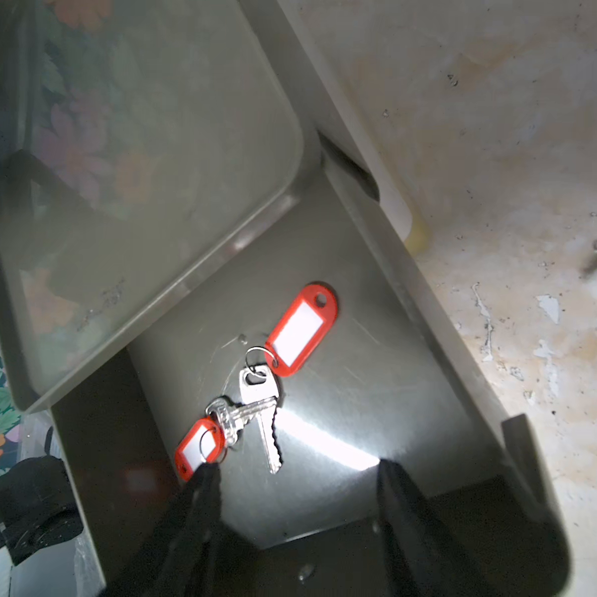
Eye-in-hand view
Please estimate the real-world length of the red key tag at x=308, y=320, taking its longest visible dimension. Looks like 0.049 m.
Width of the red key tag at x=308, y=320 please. It's about 0.021 m across.
